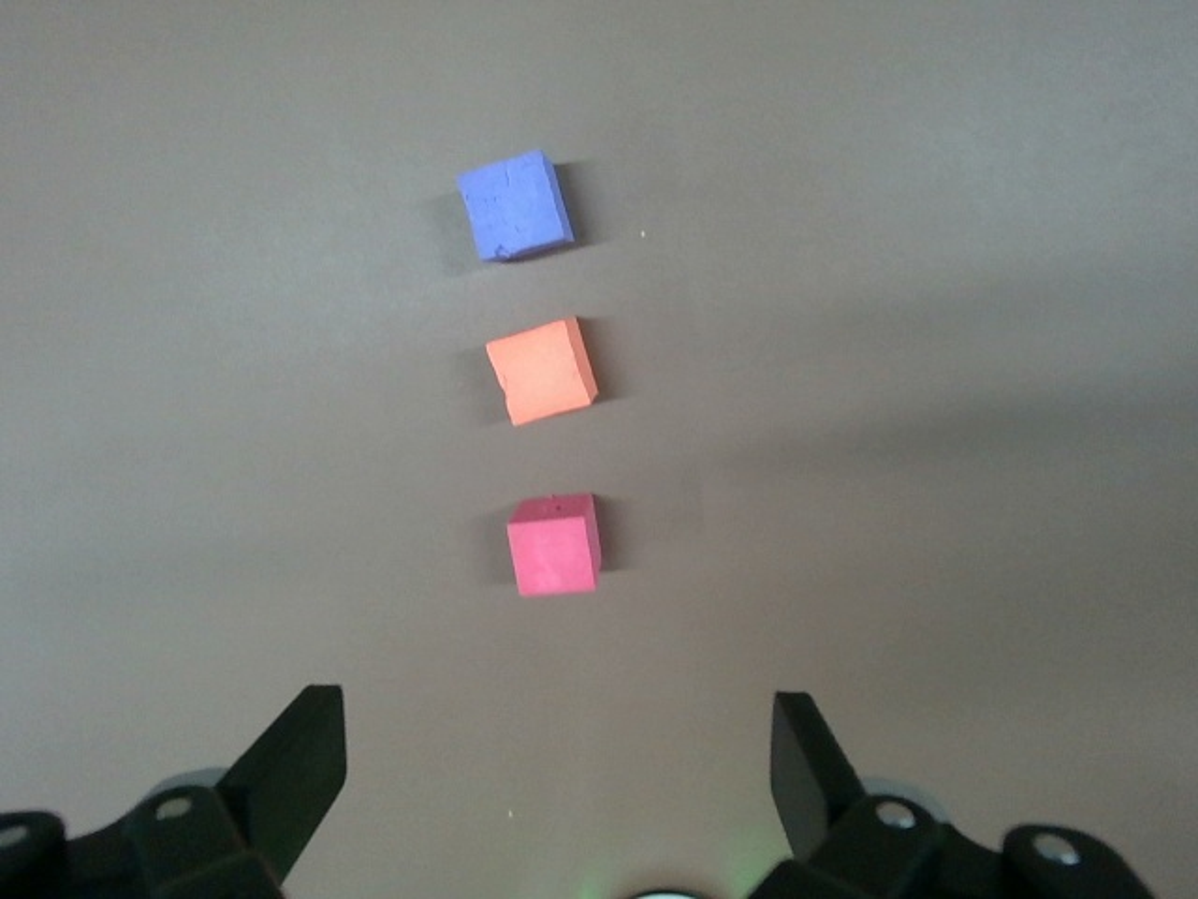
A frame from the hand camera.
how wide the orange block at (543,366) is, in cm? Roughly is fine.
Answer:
Something like 7cm.
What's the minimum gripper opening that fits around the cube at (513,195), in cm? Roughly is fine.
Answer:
Looks like 6cm.
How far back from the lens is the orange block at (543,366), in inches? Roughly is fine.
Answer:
Depth: 21in.
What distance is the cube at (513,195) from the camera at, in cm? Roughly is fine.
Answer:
Approximately 49cm.
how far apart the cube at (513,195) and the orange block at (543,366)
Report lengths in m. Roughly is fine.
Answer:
About 0.12m.
